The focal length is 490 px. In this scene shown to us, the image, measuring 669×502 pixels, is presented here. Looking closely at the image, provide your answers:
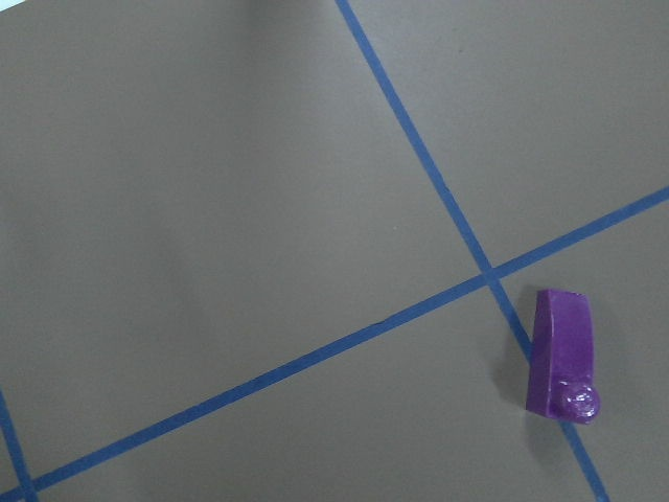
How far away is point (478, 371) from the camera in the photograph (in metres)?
0.38

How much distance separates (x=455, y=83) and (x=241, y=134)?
189 mm

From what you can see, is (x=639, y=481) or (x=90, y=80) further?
(x=90, y=80)

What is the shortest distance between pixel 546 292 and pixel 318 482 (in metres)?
0.23

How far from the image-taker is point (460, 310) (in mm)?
389

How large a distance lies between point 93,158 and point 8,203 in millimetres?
80

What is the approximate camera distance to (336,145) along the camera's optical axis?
0.41 m

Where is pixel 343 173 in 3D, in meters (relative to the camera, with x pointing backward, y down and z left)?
(-0.410, -0.068, -0.007)

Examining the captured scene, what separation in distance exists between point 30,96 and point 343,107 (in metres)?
0.28

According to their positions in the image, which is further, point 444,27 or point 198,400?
point 444,27

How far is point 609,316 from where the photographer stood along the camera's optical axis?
1.263 feet

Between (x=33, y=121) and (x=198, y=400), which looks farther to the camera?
(x=33, y=121)

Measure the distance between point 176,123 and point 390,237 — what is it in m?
0.21

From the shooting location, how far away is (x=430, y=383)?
0.38 metres

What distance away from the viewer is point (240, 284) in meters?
0.40

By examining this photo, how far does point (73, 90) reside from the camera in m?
0.43

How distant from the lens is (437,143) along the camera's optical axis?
1.352 ft

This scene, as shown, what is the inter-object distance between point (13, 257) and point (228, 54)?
9.88 inches

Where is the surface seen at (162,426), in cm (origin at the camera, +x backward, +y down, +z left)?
(-37.9, 13.4, 13.4)

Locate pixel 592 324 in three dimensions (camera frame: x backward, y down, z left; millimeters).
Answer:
(-356, 52, -189)

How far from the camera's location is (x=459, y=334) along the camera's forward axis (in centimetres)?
38.5
